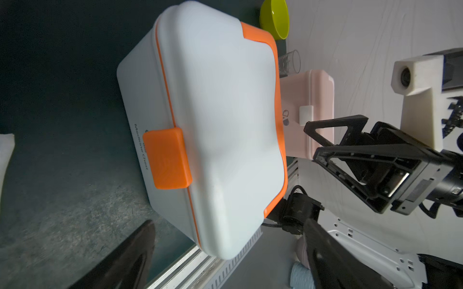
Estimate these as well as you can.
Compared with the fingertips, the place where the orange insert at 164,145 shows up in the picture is higher.
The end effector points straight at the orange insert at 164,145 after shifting 5.1 cm left and 2.7 cm up.
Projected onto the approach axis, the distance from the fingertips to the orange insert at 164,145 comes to 5.0 cm.
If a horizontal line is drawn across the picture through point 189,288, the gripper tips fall above it.
